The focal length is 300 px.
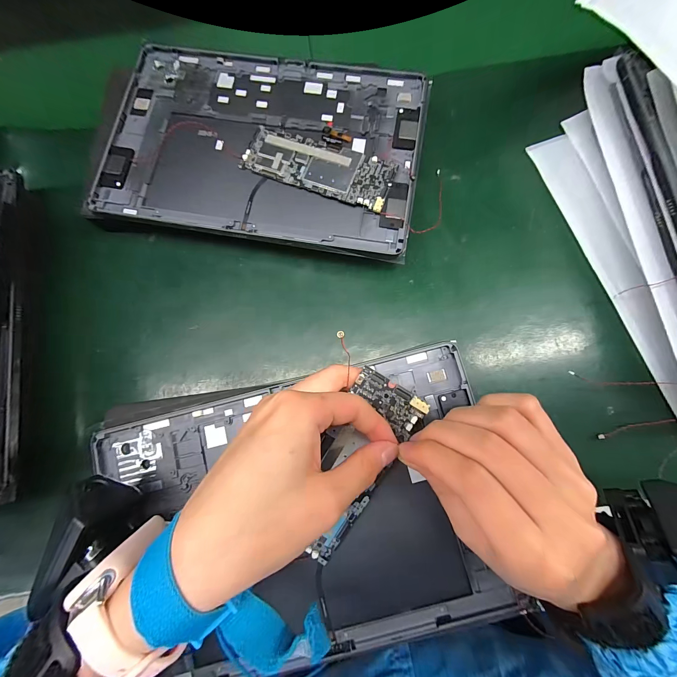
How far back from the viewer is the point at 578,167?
0.256m

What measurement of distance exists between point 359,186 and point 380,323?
0.360ft

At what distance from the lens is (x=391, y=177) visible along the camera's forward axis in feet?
0.777

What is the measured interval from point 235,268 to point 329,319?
9.4 cm

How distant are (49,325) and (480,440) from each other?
33.1cm

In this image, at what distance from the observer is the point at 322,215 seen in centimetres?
23.6

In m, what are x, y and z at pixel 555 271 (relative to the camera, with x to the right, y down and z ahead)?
(0.179, -0.055, 0.244)

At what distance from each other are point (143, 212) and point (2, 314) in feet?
0.401

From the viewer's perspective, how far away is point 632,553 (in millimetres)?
150

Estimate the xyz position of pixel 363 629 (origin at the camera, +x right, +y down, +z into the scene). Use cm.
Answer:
(1.6, 18.1, 18.4)

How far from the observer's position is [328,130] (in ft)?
0.807

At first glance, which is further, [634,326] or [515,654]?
[634,326]

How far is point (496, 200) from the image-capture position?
26.1 cm

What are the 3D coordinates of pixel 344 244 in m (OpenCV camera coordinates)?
(0.005, -0.073, 0.230)

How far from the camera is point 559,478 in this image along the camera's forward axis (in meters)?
0.130

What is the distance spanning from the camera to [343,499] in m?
0.128

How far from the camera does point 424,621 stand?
18.2 centimetres

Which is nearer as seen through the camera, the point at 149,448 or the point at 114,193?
the point at 149,448

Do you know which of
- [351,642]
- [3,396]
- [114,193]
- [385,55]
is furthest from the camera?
[385,55]

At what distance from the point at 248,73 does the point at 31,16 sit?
690 millimetres

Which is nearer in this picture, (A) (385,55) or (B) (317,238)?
(B) (317,238)

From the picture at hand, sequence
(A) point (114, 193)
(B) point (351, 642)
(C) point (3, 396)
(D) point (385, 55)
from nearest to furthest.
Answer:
(B) point (351, 642), (C) point (3, 396), (A) point (114, 193), (D) point (385, 55)

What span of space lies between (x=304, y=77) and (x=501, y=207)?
207mm
